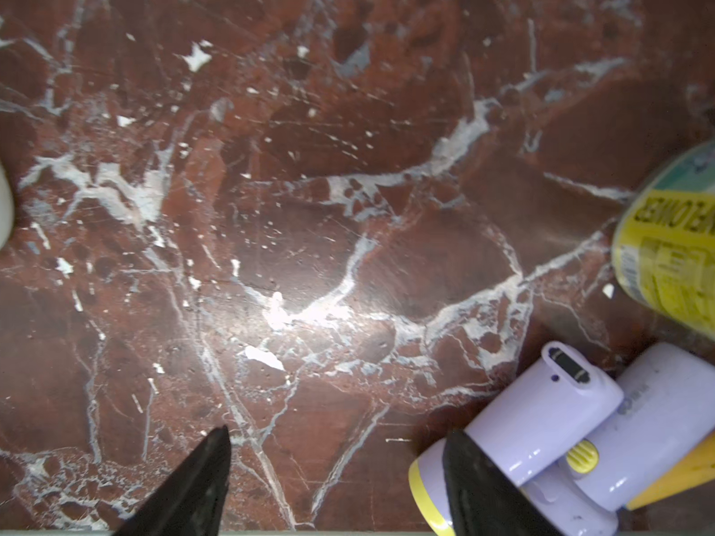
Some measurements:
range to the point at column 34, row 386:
19.9 centimetres
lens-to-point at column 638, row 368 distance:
17.7 centimetres
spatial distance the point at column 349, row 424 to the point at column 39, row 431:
23.9 centimetres
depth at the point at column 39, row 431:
21.2 centimetres
